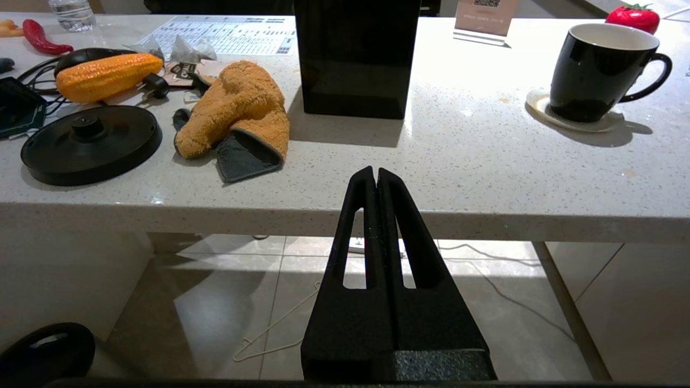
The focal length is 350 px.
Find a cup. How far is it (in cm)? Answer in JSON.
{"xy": [609, 50], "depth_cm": 37.9}
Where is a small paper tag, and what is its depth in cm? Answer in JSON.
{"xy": [482, 15], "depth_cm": 65.1}
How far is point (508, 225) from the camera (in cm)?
33.8
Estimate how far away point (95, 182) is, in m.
0.36
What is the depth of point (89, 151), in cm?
36.8
